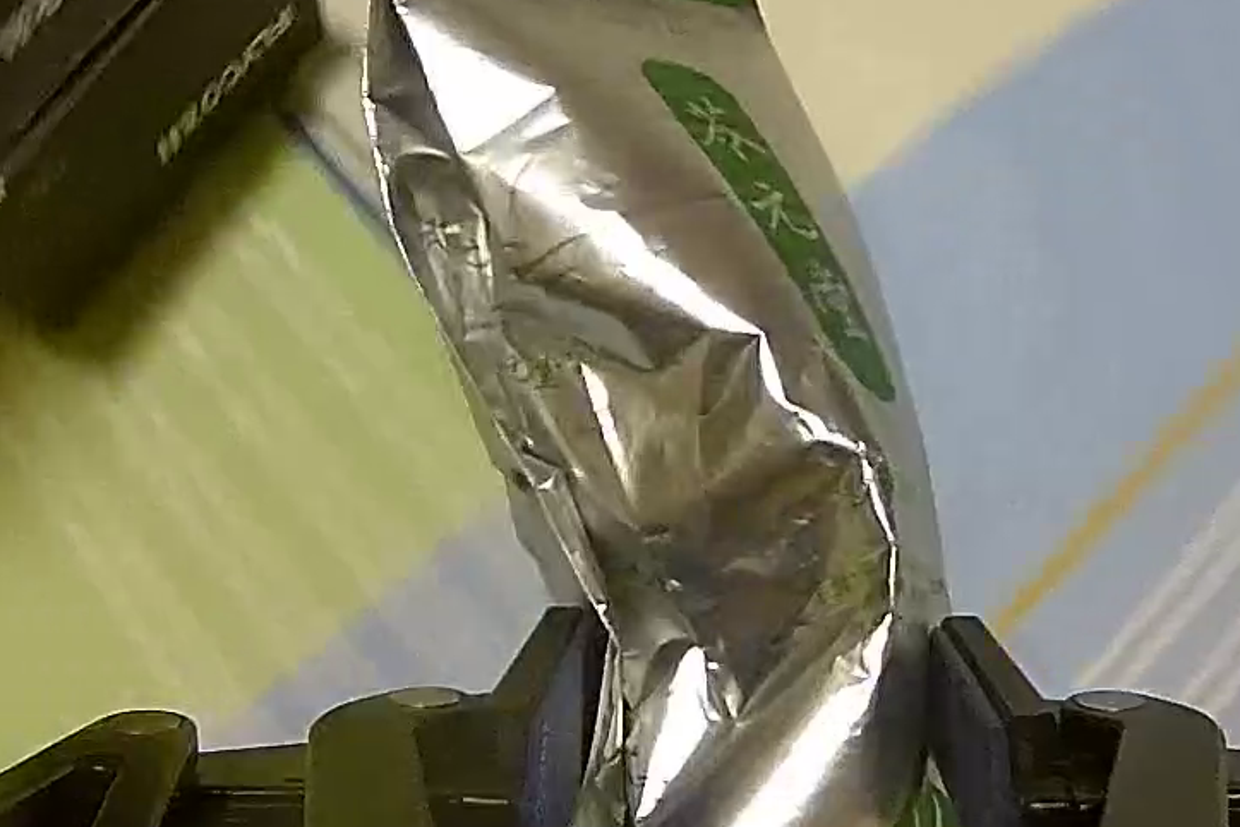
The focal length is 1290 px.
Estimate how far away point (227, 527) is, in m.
0.18
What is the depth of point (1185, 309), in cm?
20.7
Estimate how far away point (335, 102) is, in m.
0.21
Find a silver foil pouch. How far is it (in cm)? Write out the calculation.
Pixel: (616, 215)
Endpoints: (514, 493), (904, 398)
Span in the image = √((904 − 514)² + (493 − 398)²) = 401 px
True span ≈ 4.3 cm
Distance from the camera = focal length × true span ÷ span in the image = 1290 × 4.3 ÷ 401 = 13.8 cm
